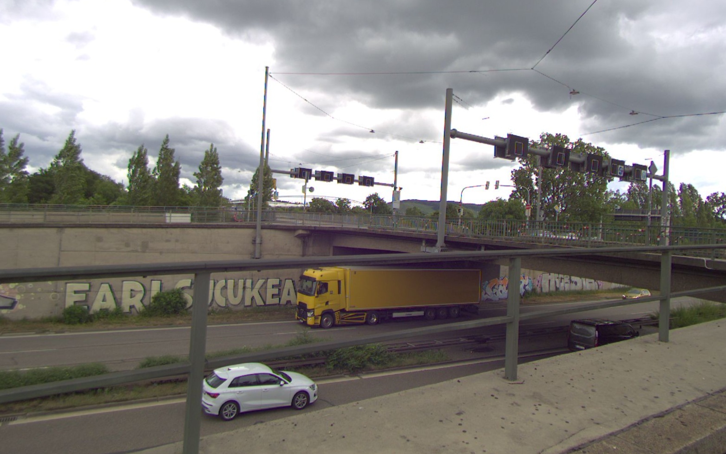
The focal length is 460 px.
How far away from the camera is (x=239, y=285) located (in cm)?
3440

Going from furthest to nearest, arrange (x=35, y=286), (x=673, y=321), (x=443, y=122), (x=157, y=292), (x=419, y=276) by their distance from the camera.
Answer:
(x=673, y=321)
(x=419, y=276)
(x=157, y=292)
(x=35, y=286)
(x=443, y=122)

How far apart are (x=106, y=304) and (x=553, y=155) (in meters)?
30.7

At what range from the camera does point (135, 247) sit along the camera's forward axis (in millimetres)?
30274

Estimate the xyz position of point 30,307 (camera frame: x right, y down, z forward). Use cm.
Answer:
(-2040, 476, 2714)

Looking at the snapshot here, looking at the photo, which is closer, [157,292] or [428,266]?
[157,292]

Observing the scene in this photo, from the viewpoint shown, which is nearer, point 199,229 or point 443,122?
point 443,122

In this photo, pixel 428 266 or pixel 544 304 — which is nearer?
pixel 428 266

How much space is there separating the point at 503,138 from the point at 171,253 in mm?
23317

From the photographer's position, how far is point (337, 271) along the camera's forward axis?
106 ft

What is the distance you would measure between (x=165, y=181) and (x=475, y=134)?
33.0 meters

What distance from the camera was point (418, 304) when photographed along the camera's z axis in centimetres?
3695

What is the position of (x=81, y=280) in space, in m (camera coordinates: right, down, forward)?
(-18.13, 3.35, 28.57)

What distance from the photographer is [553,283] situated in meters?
58.3

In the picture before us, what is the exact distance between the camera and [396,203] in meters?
64.6

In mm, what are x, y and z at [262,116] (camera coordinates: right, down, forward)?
(-7686, -8111, 34368)

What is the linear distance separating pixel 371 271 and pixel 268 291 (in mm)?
8488

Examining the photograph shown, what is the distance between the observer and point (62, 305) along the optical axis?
27.6m

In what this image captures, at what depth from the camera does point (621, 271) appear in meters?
19.3

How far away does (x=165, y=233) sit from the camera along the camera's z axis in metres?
31.4

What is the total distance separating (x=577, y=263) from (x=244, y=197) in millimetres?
33978

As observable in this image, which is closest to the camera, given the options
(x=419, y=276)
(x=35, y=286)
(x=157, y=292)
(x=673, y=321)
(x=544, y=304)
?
(x=35, y=286)

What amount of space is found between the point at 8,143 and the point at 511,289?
53.0m
